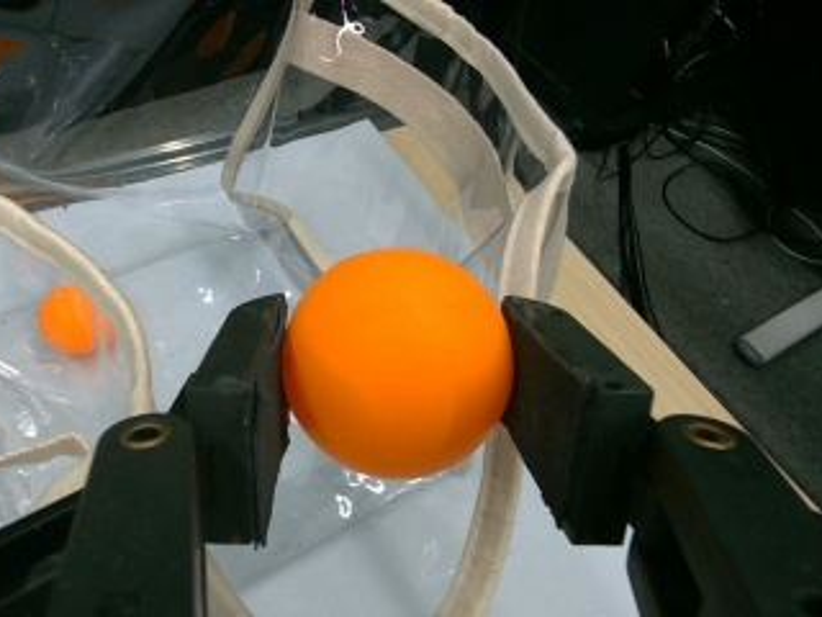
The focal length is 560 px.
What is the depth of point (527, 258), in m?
0.146
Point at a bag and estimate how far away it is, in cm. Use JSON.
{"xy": [384, 152], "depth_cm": 45.0}
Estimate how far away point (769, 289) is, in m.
1.313
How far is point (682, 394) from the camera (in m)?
0.388
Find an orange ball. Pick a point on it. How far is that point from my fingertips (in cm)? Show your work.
Where the fingertips would meet: pixel (392, 350), depth ≈ 11.2 cm
Orange ball: pixel (75, 327), depth ≈ 29.9 cm
Forward = object depth - fingertip depth = 29.9 - 11.2 = 18.7 cm
Right of the fingertips ≈ -15.5 cm
Down from the fingertips ≈ 0.2 cm
Total distance = sqrt(forward^2 + right^2 + down^2) = sqrt(18.7^2 + (-15.5)^2 + 0.2^2) = 24.3 cm
